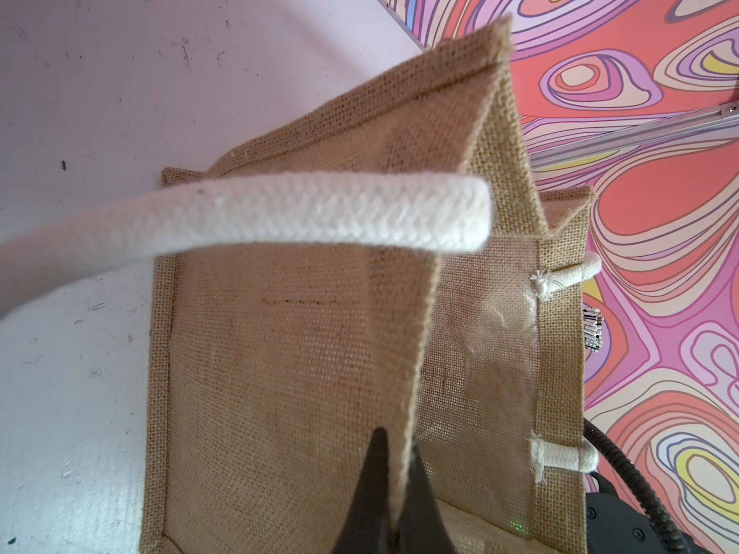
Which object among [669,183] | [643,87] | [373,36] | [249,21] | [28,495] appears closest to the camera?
[28,495]

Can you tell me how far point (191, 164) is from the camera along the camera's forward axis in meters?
0.247

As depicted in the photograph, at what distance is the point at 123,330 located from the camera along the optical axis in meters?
0.215

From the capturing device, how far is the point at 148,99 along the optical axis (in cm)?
22.9

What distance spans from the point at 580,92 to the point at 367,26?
0.508 m

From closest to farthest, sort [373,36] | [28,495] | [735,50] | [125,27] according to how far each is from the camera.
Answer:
1. [28,495]
2. [125,27]
3. [373,36]
4. [735,50]

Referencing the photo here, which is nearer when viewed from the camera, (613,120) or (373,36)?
(373,36)

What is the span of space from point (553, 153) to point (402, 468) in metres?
0.970

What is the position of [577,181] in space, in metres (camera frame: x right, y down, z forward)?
(0.558, -0.241, 0.792)

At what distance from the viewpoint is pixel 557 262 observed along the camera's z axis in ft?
0.685

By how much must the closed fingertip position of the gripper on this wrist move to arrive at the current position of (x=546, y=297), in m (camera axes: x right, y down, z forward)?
(0.118, -0.036, 0.114)

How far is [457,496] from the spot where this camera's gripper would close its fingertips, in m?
0.175

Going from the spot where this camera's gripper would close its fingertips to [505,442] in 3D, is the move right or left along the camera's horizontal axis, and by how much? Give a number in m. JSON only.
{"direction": "right", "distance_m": 0.087}

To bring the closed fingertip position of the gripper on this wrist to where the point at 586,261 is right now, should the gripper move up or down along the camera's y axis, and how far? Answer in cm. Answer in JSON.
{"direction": "up", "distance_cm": 6.0}

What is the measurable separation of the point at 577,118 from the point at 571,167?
13.5 cm

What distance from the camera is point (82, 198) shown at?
0.203 m

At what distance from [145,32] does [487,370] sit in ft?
1.099

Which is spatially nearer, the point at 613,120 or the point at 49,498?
the point at 49,498

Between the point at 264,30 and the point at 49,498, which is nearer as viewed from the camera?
the point at 49,498

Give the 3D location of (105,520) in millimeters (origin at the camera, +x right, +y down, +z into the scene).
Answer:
(-167, 145, 208)

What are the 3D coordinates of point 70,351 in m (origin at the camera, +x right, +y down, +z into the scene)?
(-0.180, 0.042, 0.198)

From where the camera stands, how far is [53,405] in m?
0.193

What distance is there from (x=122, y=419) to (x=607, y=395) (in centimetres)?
90.8

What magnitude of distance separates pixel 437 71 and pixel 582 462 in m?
0.227

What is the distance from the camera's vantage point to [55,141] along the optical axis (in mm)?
195

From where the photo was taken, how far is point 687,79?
1.853 ft

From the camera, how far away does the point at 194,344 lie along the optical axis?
0.202 meters
